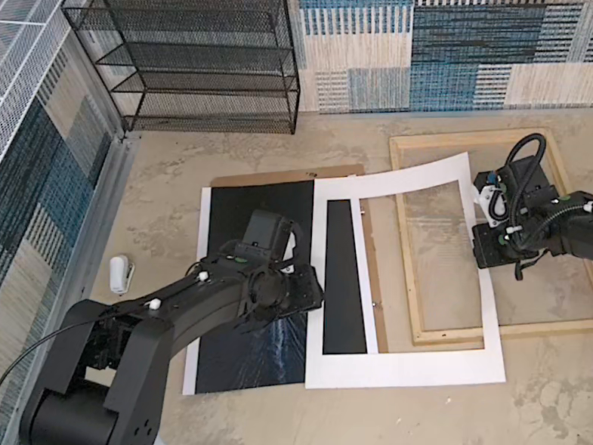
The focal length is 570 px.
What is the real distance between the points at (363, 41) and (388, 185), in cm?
28.9
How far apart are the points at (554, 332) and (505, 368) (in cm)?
10.3
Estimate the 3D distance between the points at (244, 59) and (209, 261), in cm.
59.0
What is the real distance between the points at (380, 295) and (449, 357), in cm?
15.2
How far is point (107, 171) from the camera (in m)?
1.211
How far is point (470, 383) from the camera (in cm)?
88.0
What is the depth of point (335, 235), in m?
1.043
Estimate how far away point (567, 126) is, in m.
1.217
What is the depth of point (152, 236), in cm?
104.8
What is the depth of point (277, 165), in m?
1.150
